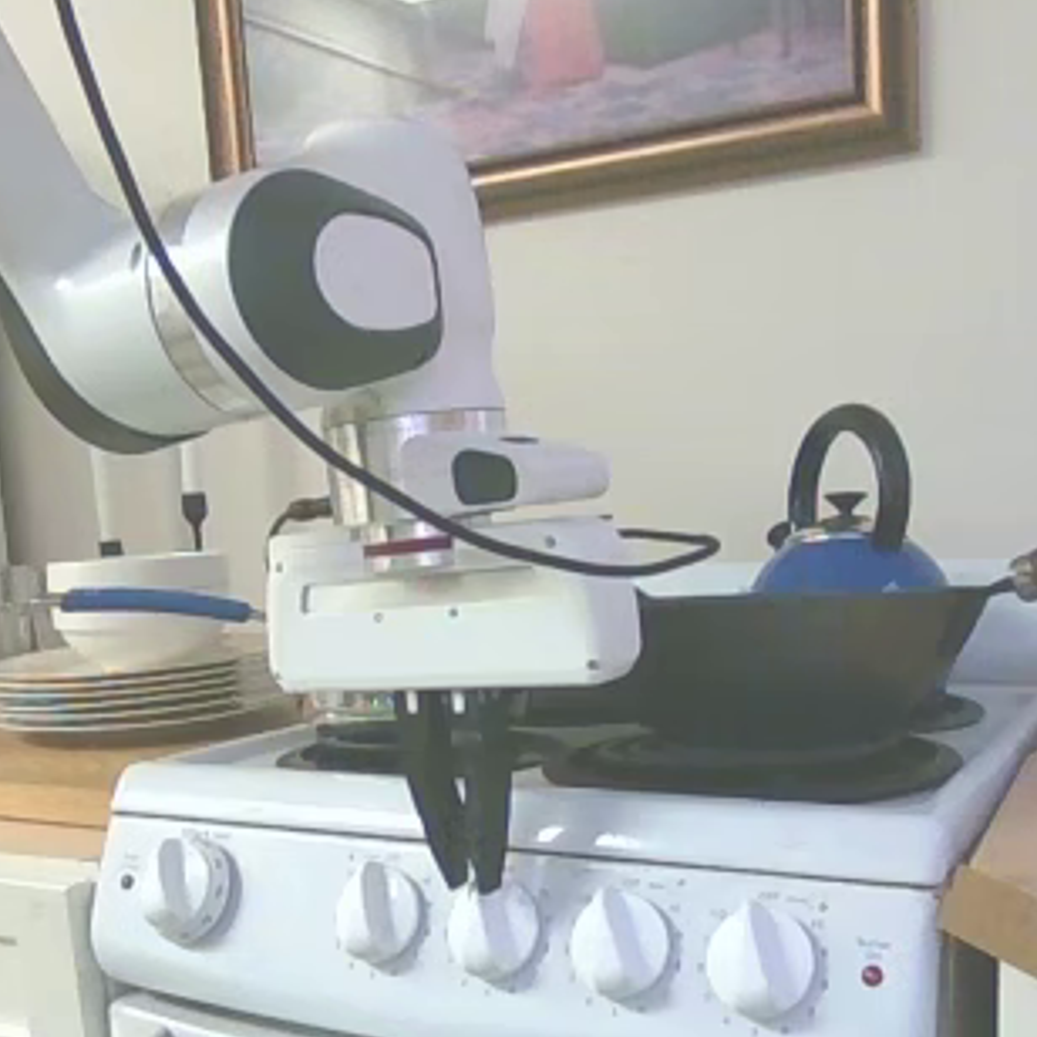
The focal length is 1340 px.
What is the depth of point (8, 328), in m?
0.565
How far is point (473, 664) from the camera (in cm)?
60.6
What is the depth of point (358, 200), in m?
0.517
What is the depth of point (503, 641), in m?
0.595
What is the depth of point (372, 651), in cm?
63.9
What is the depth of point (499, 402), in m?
0.609
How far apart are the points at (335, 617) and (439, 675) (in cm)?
6.7
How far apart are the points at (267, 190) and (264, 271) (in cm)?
3.3
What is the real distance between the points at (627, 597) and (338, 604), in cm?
15.1
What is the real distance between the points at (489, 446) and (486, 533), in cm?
4.0
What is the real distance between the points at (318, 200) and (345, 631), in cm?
21.3
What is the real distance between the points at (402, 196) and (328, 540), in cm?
16.6
